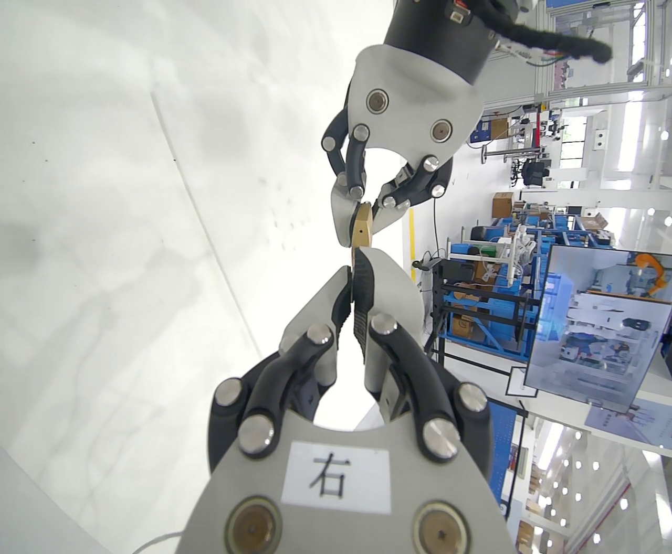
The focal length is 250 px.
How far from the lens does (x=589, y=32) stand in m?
2.087

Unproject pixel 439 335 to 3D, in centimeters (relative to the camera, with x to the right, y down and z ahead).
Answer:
(125.0, 92.8, 315.4)

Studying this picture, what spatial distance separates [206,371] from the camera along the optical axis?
0.863 ft

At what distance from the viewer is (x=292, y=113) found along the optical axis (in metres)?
0.294

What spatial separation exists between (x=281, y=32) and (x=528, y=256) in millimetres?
3846

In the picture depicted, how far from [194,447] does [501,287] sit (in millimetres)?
3366

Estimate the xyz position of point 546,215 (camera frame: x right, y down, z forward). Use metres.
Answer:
(5.034, -1.147, 5.980)

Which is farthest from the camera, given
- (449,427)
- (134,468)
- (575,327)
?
(575,327)

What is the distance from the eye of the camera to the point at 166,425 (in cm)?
23.7

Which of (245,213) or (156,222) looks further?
(245,213)

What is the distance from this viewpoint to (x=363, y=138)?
142mm

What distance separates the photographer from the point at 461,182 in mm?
3607

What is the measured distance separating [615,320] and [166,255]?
8.640ft

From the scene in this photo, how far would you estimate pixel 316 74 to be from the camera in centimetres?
31.2

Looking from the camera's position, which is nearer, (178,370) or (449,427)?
(449,427)

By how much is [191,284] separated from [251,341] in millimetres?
104

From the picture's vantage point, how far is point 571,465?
13.474 feet

